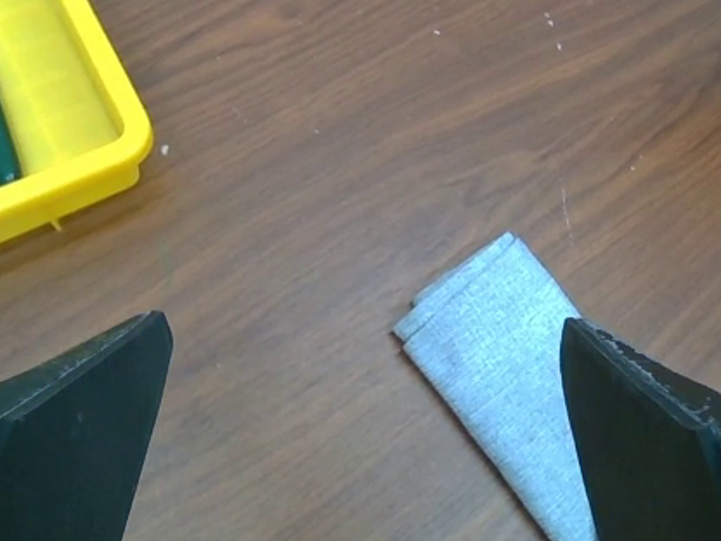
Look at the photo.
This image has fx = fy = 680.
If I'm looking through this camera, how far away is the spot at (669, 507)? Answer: Roughly 9.1 cm from the viewpoint.
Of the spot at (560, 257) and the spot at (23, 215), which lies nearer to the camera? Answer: The spot at (23, 215) is closer to the camera.
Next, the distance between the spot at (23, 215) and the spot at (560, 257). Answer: My estimate is 29.3 cm.
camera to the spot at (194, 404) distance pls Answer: 35.5 cm from the camera.
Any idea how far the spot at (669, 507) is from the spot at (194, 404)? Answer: 29.5 cm
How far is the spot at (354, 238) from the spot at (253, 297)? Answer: About 6.6 cm.
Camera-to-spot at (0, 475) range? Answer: The depth is 9.0 cm.
